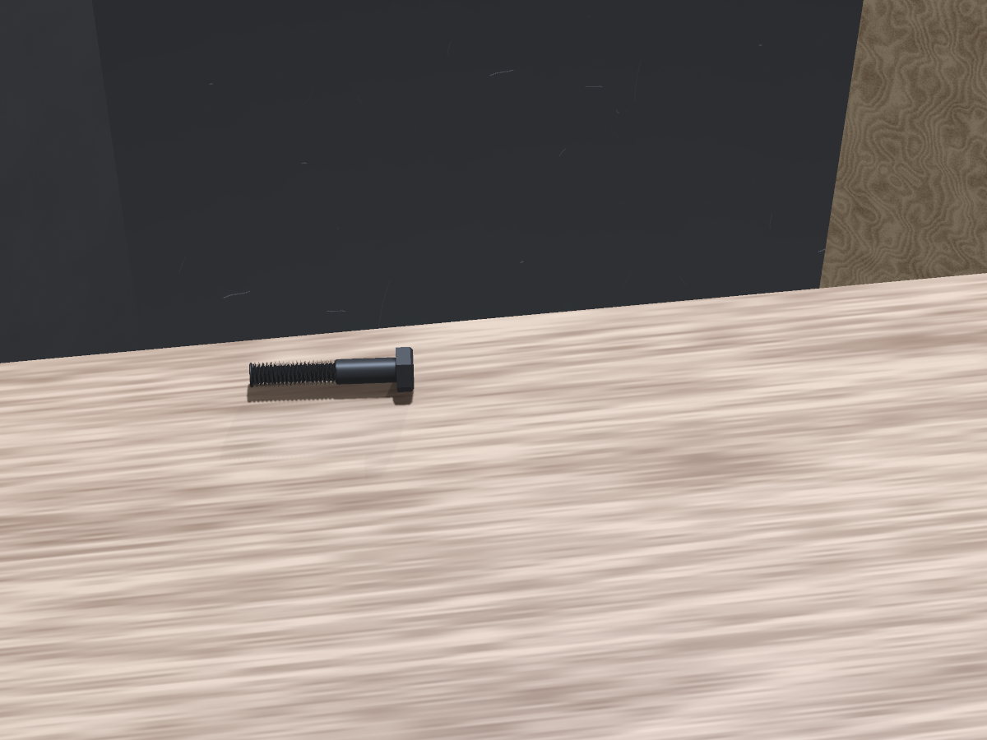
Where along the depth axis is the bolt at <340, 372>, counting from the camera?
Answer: 0.474 metres
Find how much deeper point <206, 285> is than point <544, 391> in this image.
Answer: 1.854 metres
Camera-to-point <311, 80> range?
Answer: 2.522 metres
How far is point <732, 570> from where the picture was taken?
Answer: 0.451 metres
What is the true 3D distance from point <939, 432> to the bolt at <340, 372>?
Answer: 0.114 metres
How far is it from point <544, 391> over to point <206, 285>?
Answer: 1.876 metres
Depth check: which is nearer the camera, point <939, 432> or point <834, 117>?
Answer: Point <939, 432>
